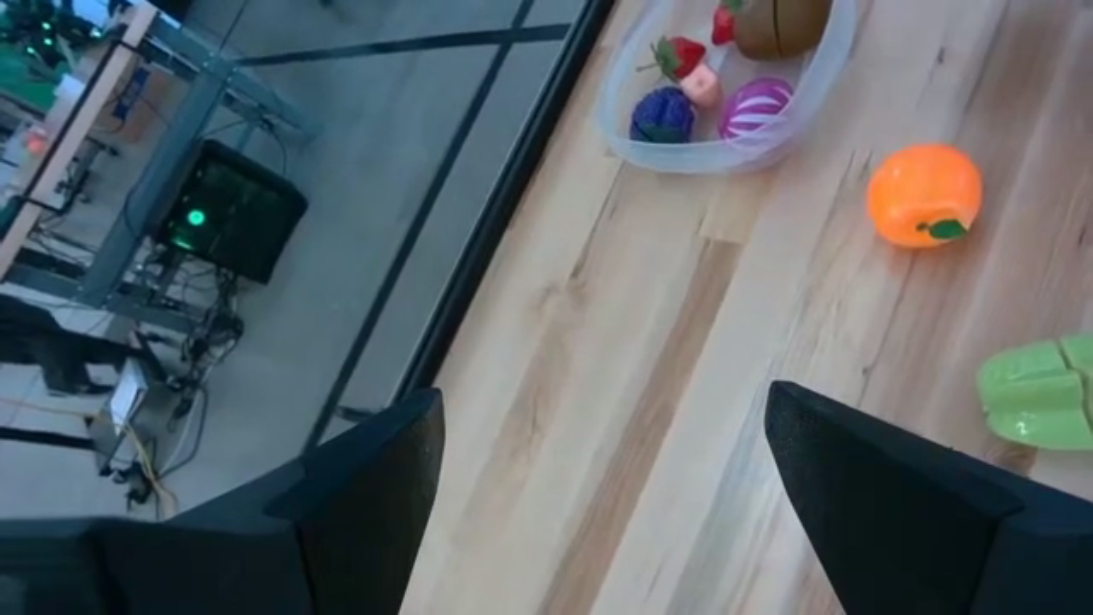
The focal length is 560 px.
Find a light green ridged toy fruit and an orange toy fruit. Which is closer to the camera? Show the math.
Light green ridged toy fruit: at (1034, 381), depth ≈ 24.1 cm
Orange toy fruit: at (924, 197), depth ≈ 28.2 cm
Depths: 24.1 < 28.2
Closer to the camera: light green ridged toy fruit
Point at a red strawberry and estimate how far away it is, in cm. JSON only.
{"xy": [677, 52], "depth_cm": 43.6}
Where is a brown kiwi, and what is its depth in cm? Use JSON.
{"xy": [779, 26], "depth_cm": 37.0}
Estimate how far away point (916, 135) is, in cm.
33.9
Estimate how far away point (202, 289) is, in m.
2.764
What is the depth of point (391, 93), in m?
2.554
